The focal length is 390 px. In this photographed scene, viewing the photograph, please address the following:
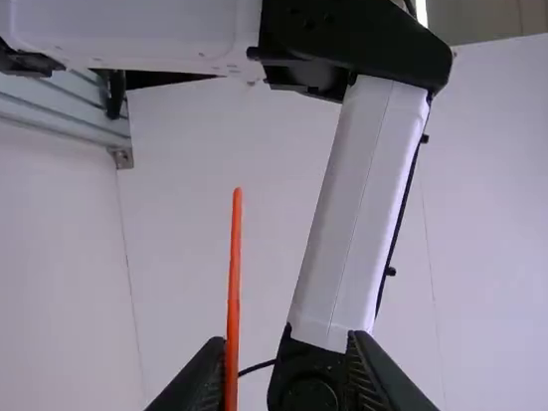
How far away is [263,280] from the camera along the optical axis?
78.0 centimetres

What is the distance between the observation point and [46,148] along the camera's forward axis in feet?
1.970

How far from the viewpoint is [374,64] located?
0.237 m

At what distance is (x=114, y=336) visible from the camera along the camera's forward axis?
72.7 centimetres

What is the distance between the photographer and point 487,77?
0.733 meters

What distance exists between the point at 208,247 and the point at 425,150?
0.467m

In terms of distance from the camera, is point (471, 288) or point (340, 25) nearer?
point (340, 25)

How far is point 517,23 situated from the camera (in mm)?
1662

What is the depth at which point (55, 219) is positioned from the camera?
0.602 meters

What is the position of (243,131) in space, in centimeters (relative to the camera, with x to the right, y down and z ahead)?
(-6.1, -14.6, 78.1)

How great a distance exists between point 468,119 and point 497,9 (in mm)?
1318

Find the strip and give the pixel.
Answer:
(234, 289)

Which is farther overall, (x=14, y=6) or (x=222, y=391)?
(x=14, y=6)

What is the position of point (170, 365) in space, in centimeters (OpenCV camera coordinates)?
(-21.3, 33.0, 80.1)

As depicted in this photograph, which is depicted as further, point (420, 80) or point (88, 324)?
point (88, 324)

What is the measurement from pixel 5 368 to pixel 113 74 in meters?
0.508

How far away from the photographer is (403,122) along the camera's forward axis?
0.246 meters

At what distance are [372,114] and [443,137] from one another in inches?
22.17
